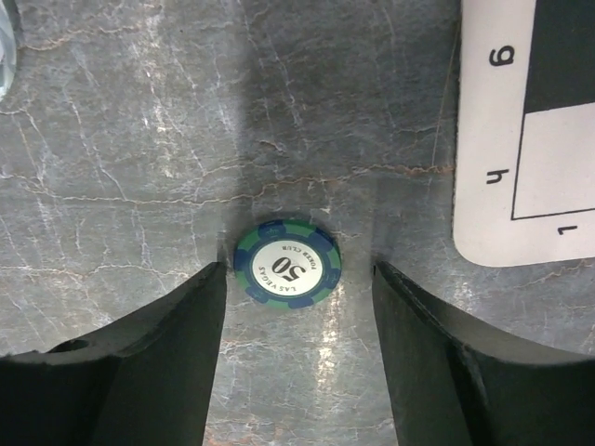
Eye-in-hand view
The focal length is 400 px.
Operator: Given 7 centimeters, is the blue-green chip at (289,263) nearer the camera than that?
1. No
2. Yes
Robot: 1
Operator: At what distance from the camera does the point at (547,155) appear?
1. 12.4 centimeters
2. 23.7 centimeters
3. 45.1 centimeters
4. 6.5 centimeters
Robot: 1
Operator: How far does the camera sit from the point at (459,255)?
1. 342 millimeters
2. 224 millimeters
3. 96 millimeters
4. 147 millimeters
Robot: 4
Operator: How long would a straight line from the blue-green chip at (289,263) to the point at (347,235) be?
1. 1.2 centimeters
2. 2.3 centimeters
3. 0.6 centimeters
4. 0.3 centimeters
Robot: 2
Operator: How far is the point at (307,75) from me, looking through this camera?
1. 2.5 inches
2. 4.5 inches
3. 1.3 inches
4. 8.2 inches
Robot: 2
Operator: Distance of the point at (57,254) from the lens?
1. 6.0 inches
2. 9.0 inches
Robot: 1
